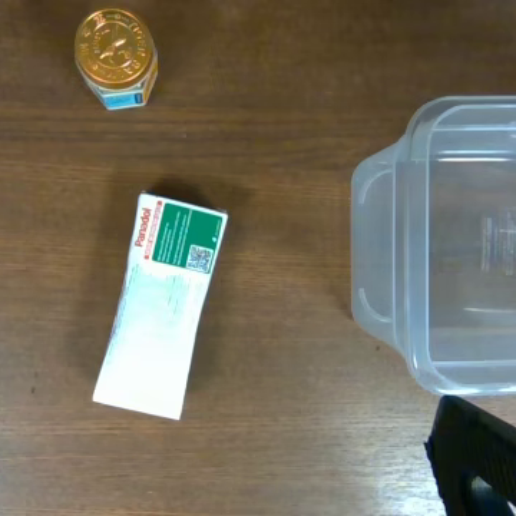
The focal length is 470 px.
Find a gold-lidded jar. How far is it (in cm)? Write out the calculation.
Pixel: (115, 45)
Edge pixels: (75, 59), (156, 59)
Size in the image = 156 - 75 = 81 px
True size ≈ 4.1 cm
Distance from the camera = focal length × true size / size in the image = 470 × 4.1 / 81 = 23.8 cm
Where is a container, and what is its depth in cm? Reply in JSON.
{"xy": [510, 237], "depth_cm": 30.9}
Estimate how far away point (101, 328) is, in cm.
28.8
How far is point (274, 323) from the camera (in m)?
0.30
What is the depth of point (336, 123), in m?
0.30
